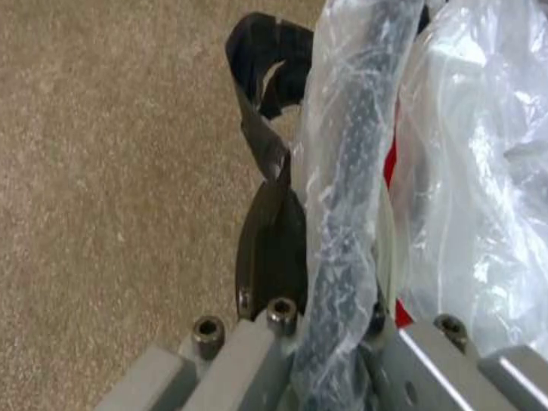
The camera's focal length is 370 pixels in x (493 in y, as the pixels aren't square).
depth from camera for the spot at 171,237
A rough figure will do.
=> 353 millimeters
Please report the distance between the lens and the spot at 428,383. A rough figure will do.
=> 78 millimeters
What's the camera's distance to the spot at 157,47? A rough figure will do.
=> 398 millimeters
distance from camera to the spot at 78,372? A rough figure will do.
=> 311 millimeters
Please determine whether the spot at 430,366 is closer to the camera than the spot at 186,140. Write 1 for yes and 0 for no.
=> 1
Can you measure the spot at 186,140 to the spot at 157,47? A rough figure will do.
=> 87 millimeters
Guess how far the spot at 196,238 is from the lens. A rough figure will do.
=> 358 millimeters
